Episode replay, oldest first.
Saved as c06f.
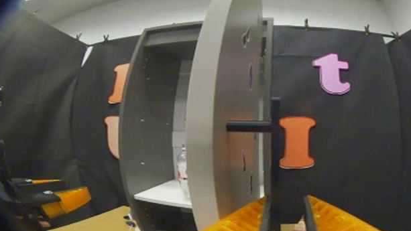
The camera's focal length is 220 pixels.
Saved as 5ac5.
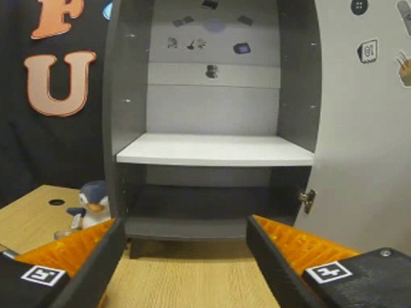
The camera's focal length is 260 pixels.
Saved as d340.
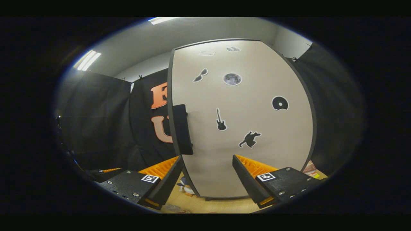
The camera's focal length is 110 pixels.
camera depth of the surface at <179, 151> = 0.21 m
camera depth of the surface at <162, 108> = 0.77 m
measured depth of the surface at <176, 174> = 0.11 m
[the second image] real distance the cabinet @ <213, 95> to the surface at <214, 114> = 0.06 m
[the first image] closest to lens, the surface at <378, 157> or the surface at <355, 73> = The surface at <378, 157>
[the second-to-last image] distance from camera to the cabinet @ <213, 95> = 0.72 m
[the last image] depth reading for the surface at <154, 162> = 0.73 m
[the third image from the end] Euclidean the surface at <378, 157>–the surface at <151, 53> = 1.18 m
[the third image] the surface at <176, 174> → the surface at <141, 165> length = 0.86 m
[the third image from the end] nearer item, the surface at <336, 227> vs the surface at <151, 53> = The surface at <336, 227>
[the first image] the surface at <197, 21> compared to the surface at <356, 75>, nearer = The surface at <197, 21>
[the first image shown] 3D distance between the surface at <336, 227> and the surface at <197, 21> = 0.72 m
